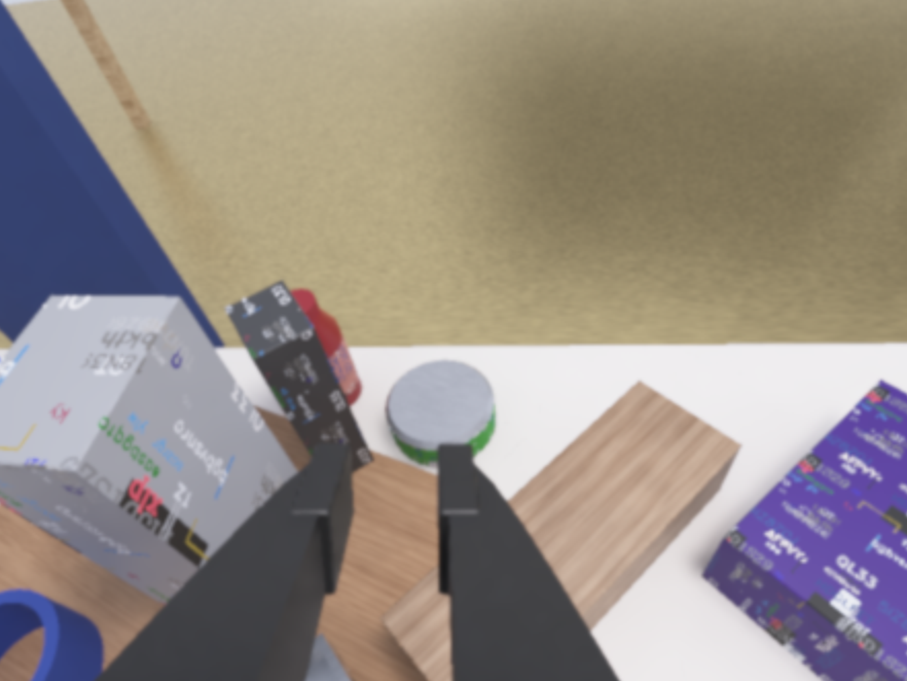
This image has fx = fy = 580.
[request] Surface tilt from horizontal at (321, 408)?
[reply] Roughly 90°
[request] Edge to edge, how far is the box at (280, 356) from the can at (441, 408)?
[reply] Roughly 2.0 cm
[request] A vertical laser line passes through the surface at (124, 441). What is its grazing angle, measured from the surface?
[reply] Roughly 0°
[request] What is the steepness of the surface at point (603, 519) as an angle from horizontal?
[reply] Roughly 0°
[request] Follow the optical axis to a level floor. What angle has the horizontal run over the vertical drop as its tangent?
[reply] Roughly 43°
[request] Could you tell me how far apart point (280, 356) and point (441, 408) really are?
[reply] Roughly 14.1 cm
